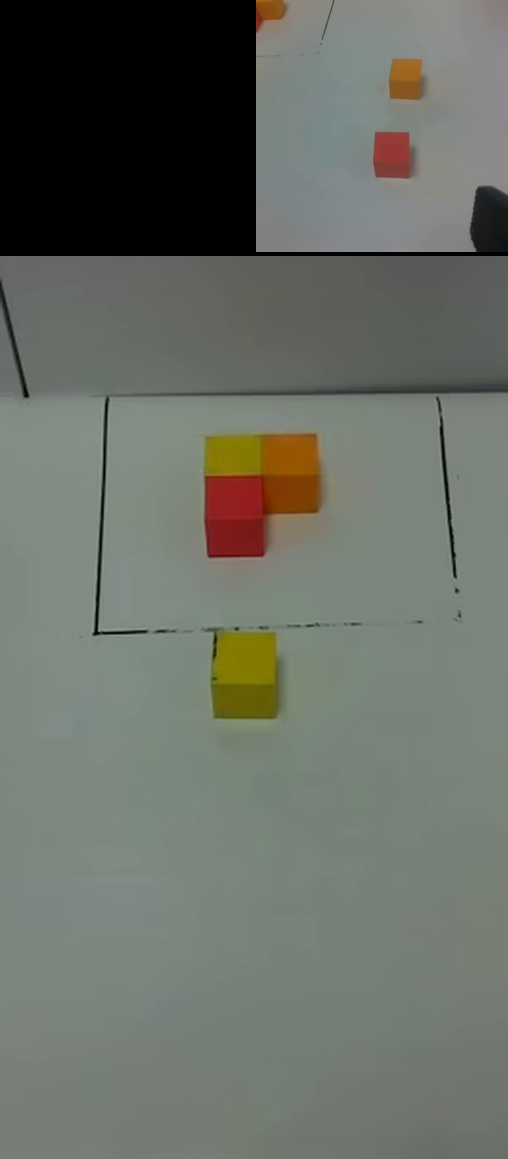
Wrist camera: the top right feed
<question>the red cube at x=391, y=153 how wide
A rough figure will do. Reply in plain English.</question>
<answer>Width-wise, the red cube at x=391, y=153 comes in at 4cm.</answer>
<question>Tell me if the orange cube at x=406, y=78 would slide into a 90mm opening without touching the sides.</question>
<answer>yes</answer>
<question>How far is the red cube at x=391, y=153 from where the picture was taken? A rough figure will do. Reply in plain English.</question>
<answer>The red cube at x=391, y=153 sits 37cm from the camera.</answer>
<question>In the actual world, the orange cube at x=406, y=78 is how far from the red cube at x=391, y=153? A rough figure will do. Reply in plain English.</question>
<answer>Measured point to point, the orange cube at x=406, y=78 and the red cube at x=391, y=153 are 12cm apart.</answer>
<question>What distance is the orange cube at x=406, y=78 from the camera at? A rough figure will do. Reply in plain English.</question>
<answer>In this image, the depth of the orange cube at x=406, y=78 is roughly 43cm.</answer>
